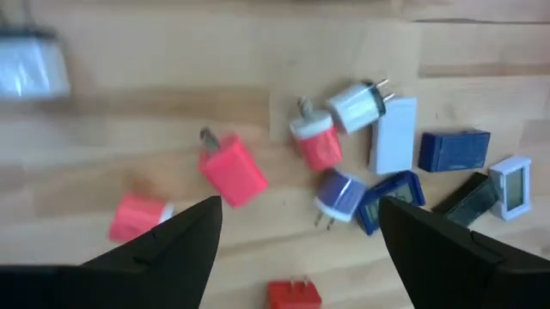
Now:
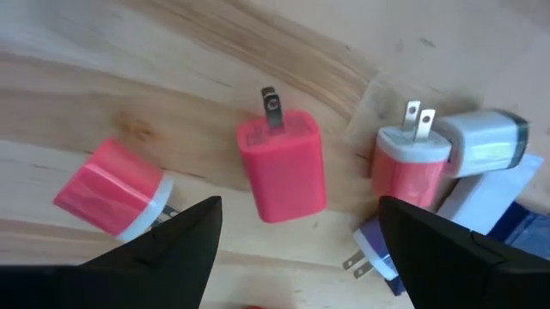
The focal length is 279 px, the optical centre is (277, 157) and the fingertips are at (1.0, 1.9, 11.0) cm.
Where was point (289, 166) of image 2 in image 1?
[229, 168]
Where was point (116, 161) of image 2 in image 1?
[134, 203]
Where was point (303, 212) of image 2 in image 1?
[253, 192]
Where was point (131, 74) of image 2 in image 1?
[124, 151]
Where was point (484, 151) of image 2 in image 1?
[353, 111]
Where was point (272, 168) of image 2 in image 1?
[220, 173]
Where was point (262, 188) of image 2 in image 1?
[221, 187]
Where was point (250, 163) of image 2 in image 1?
[207, 175]
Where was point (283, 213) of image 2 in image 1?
[240, 197]
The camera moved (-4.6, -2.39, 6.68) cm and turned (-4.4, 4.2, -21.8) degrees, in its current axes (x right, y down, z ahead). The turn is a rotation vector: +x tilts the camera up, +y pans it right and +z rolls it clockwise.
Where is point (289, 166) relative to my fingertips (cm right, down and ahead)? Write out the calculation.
Same point in image 1: (229, 168)
Lens distortion: small
Without the rotation = (229, 168) rotated by (4.4, -4.2, 21.8) degrees = (211, 124)
Disparity in x = 211 − 289 = -78 px
Pixels from centre = 211 − 277 = -66 px
Depth = (focal length × move right − pixels from centre × move ahead) ÷ disparity = (279 × (-4.6) − (-66) × 6.68) ÷ (-78) = (-1283.4 − (-440.88)) ÷ (-78) = -842.52 ÷ (-78) = 10.8 cm
Right of the camera = (x − centre x) × depth ÷ focal length = (289 − 277) × 10.8 ÷ 279 = 0.5 cm
Down from the camera = (y − centre y) × depth ÷ focal length = (166 − 157) × 10.8 ÷ 279 = 0.3 cm
From the fingertips = (right, down, depth) − fingertips = (0.5, 0.3, 10.8) − (1.0, 1.9, 11.0) = (-0.5, -1.6, -0.2) cm
Between the fingers? maybe
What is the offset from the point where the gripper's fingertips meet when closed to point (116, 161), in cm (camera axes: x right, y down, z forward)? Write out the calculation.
Same point in image 1: (134, 203)
Lens distortion: small
Without the rotation = (134, 203) rotated by (4.4, -4.2, 21.8) degrees = (105, 121)
Disparity in y = 121 − 161 = -40 px
Pixels from centre = 121 − 157 = -36 px
Depth = (focal length × move down − pixels from centre × move ahead) ÷ disparity = (279 × (-2.39) − (-36) × 6.68) ÷ (-40) = (-666.81 − (-240.48)) ÷ (-40) = -426.33 ÷ (-40) = 10.7 cm
Right of the camera = (x − centre x) × depth ÷ focal length = (116 − 277) × 10.7 ÷ 279 = -6.2 cm
Down from the camera = (y − centre y) × depth ÷ focal length = (161 − 157) × 10.7 ÷ 279 = 0.2 cm
From the fingertips = (right, down, depth) − fingertips = (-6.2, 0.2, 10.7) − (1.0, 1.9, 11.0) = (-7.2, -1.7, -0.3) cm
Between the fingers? no
